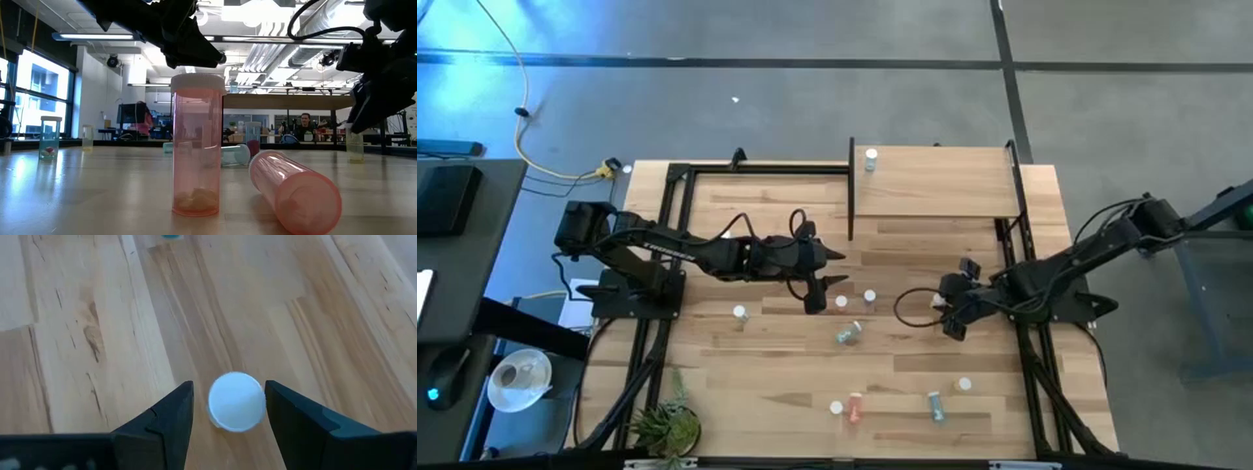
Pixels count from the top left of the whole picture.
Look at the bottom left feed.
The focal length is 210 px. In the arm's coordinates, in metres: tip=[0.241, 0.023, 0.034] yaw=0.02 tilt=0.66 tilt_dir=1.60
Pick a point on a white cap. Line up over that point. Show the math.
White cap: at (236, 400)
Going straight down, the gripper lands at: (233, 389)
Gap right in the picture ≈ 0.000 m
Gap up in the picture ≈ -0.007 m
Picture right, in the arm's axes = (cos(yaw), sin(yaw)) = (cos(0.02), sin(0.02)) = (1.000, 0.020)
Picture up, in the arm's axes = (-sin(yaw), cos(yaw)) = (-0.020, 1.000)
Move = gap right * picture right + gap up * picture up = 0.000 * (1.000, 0.020) + (-0.007) * (-0.020, 1.000) = (0.000, -0.007) m
New position = tip + move = (0.241, 0.023) + (0.000, -0.007) = (0.241, 0.016) m
Distance to move = sqrt(0.000^2 + (-0.007)^2) = 0.007 m
Already lined up (within 0.02 m)? 0.007 < 0.02, so yes
